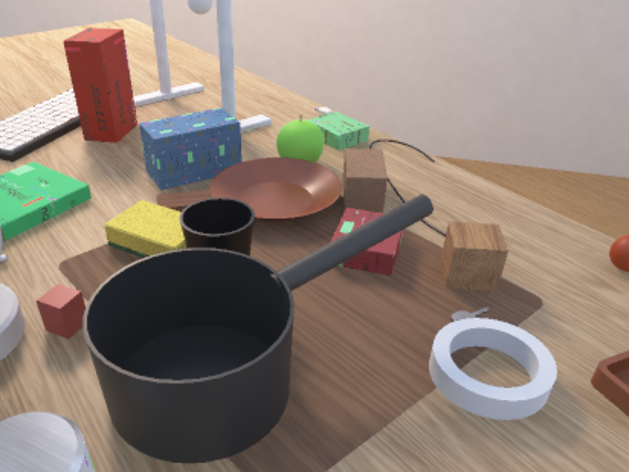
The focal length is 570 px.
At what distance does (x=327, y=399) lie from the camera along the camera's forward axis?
495 millimetres

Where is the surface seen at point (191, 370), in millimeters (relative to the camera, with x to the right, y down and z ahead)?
(-114, 125, 510)

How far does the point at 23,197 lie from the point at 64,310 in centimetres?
29.0

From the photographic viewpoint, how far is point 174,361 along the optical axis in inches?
20.42

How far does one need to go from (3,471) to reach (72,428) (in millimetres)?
43

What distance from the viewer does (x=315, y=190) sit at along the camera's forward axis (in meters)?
0.812

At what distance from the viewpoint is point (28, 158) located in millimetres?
896

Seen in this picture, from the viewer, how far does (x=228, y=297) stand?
0.543 metres

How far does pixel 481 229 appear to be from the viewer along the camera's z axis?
644 millimetres

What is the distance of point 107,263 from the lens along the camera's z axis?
25.79 inches

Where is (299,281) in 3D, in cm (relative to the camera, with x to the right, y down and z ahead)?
(-1.3, 4.0, 49.5)

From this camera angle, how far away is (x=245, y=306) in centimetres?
54.1

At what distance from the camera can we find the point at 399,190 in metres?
0.837

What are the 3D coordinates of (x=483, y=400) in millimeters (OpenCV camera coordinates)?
(140, 138, 480)

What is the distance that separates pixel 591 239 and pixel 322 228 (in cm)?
33.1
